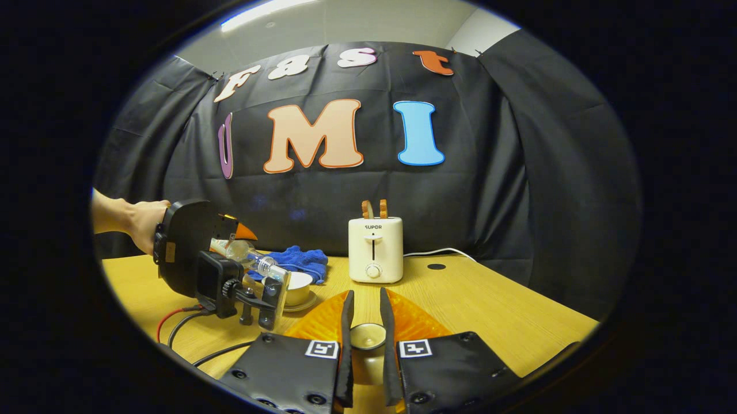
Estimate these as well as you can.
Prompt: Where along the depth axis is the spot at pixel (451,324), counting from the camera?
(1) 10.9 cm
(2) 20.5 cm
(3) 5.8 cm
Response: 2

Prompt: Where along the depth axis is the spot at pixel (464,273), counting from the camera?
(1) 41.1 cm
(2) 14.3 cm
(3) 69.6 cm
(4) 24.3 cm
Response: 1

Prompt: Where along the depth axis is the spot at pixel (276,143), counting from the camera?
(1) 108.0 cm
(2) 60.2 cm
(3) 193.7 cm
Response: 2

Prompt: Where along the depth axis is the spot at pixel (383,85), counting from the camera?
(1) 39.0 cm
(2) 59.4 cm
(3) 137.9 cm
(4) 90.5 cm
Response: 2

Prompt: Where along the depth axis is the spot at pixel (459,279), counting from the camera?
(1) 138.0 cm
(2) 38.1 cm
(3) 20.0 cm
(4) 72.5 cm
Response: 2

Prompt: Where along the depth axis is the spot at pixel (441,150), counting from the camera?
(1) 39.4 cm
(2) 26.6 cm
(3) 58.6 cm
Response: 3

